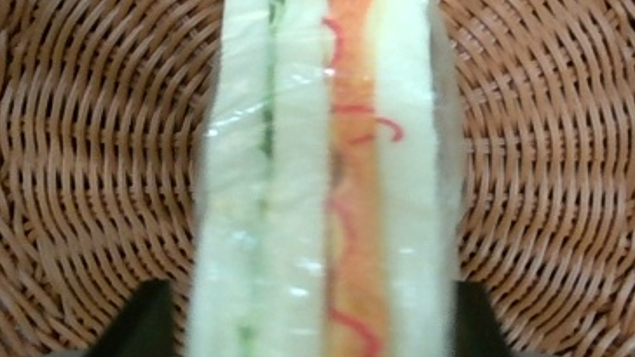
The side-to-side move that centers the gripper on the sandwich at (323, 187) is 0.3 centimetres to the right.
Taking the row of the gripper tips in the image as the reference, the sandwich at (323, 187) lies above it.
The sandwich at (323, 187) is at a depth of 13.5 centimetres.
